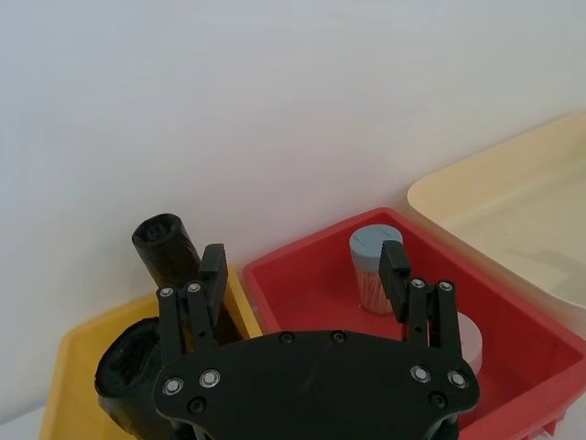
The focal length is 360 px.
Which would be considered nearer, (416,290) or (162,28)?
(416,290)

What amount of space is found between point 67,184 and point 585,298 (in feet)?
1.636

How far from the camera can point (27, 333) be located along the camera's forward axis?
1.154ft

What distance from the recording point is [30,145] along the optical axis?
0.276m

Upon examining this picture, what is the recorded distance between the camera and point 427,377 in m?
0.102

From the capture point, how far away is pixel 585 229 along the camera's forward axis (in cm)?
44.2

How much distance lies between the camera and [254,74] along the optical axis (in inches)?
12.76

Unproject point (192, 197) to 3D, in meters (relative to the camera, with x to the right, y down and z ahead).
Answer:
(-0.096, -0.023, 0.347)

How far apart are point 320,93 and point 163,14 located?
0.154 m

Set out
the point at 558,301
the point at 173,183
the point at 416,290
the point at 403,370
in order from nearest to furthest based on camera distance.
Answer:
the point at 403,370
the point at 416,290
the point at 558,301
the point at 173,183

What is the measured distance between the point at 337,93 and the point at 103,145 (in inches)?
8.79

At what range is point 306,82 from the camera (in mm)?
348

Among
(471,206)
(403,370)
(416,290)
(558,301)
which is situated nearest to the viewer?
(403,370)

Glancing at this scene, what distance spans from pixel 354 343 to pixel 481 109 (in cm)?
44.0

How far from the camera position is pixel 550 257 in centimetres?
41.5

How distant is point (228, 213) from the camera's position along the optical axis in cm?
36.8

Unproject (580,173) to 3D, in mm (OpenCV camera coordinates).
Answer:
(432, -72, 535)

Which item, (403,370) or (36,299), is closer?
(403,370)

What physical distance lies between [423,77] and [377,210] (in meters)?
0.156

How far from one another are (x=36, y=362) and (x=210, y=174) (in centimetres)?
26.7

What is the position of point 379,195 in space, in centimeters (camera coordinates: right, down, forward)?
(10.7, -3.2, 44.3)

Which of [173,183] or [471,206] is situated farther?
[471,206]

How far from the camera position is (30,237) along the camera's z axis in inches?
12.16
